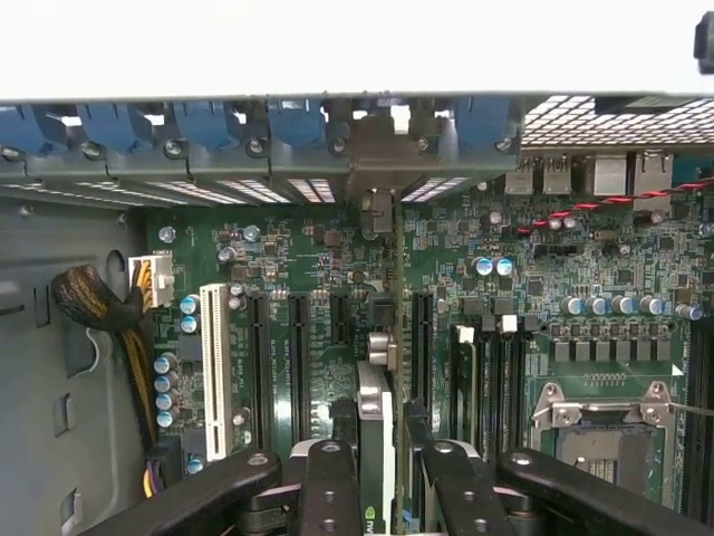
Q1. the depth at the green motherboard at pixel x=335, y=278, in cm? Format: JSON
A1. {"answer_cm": 21.9}

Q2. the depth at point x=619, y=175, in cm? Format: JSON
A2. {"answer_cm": 18.9}

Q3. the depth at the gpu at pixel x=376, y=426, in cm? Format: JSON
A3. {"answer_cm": 13.1}

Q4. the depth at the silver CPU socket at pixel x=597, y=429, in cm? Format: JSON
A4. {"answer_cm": 22.4}

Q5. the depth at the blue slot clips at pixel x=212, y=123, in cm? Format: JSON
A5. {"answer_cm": 9.6}

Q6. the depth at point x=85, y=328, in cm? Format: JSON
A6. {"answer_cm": 17.6}

